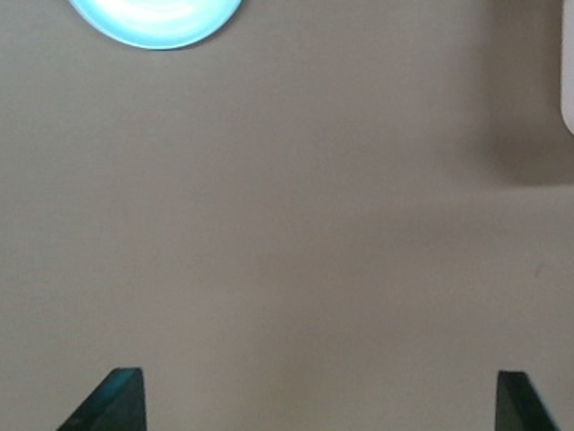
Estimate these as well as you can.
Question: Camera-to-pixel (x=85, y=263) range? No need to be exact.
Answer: Approximately 68 cm

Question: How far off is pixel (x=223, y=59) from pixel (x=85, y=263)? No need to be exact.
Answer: Approximately 27 cm

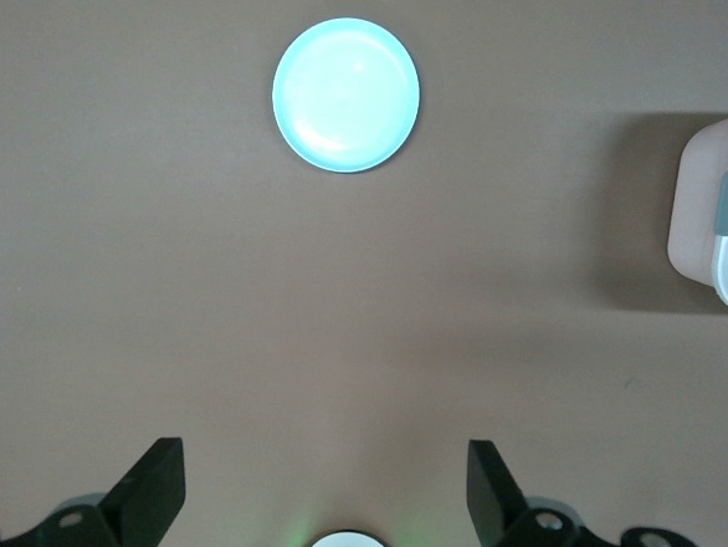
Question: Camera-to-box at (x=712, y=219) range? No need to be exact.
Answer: Approximately 53 cm

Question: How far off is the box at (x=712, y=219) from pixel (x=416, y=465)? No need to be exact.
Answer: Approximately 49 cm

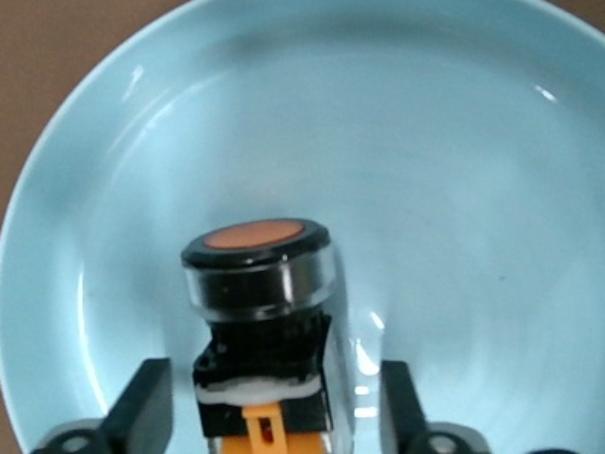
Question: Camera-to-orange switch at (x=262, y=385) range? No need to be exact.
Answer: Approximately 13 cm

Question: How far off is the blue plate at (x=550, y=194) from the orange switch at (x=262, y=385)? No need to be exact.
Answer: Approximately 8 cm

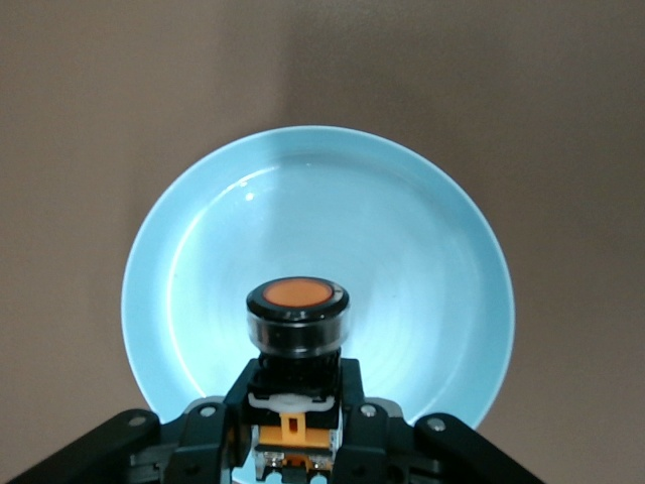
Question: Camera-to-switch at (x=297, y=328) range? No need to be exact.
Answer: Approximately 12 cm

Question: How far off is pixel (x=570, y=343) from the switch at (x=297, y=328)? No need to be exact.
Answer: Approximately 16 cm

